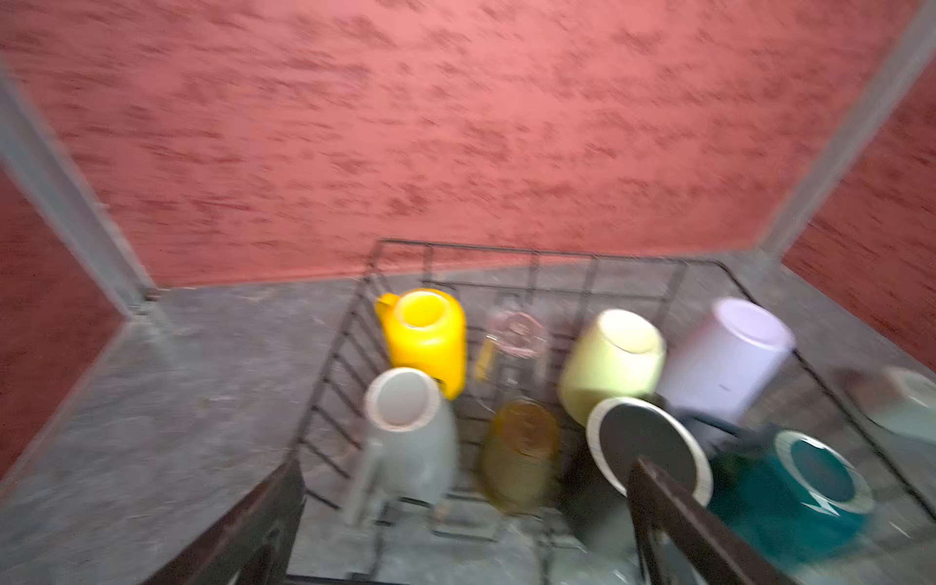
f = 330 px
### Is the teal mug near x=791, y=496 nearer to the camera than the pale green mug near x=619, y=354, or the other way round?
a. the teal mug b. the pale green mug
a.

### How long is the pale green mug near x=619, y=354 please?
a. 12.3 inches b. 19.8 inches c. 4.8 inches d. 7.7 inches
c.

### Can you estimate how far the teal mug near x=791, y=496 is from the pale green mug near x=619, y=354?
a. 3.5 inches b. 5.2 inches c. 2.4 inches
b.

